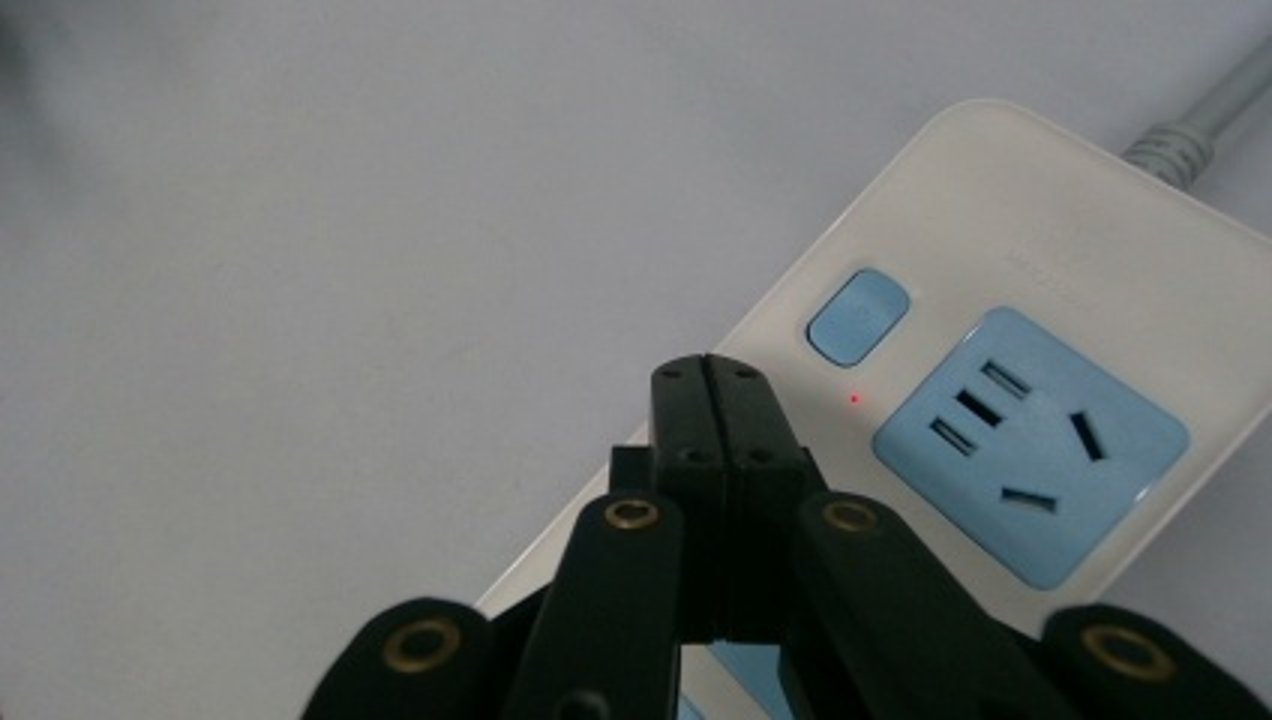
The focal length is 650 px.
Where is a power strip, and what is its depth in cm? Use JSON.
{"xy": [1036, 346], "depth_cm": 10.5}
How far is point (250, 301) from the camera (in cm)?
19.4
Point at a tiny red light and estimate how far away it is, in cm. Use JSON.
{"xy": [856, 397], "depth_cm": 11.1}
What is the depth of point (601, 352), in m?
0.157
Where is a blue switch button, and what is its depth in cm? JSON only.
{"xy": [859, 316], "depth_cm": 11.4}
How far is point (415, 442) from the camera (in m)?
0.165
